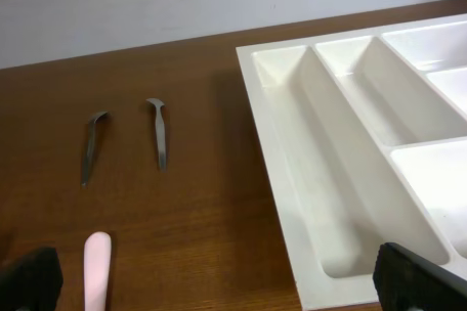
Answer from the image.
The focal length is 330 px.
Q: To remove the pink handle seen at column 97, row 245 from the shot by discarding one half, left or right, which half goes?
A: left
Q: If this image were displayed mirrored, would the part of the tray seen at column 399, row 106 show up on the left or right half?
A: left
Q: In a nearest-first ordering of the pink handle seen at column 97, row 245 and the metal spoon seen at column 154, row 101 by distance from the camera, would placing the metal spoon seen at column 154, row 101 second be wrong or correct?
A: correct
